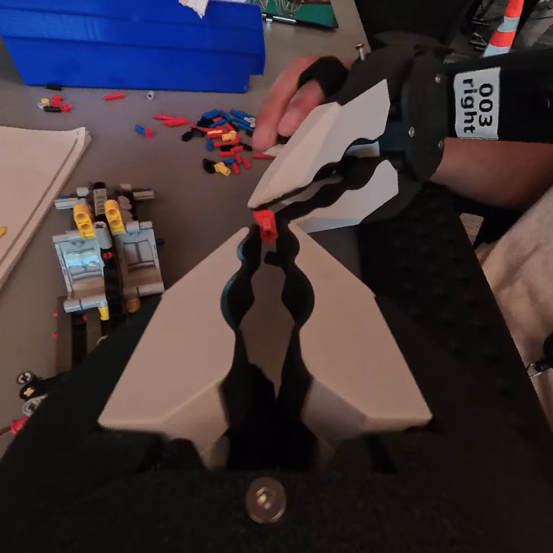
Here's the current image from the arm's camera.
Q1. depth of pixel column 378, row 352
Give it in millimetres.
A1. 80 millimetres.

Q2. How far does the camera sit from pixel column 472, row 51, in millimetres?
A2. 3368 millimetres.

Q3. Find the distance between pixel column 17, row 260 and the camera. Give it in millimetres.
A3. 231 millimetres.

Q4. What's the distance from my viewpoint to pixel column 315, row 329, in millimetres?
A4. 86 millimetres.

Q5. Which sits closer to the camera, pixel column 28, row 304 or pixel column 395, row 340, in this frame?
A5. Pixel column 395, row 340.

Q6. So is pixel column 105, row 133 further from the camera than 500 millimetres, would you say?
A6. No.

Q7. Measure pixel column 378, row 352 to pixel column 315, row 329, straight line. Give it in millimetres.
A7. 16 millimetres.

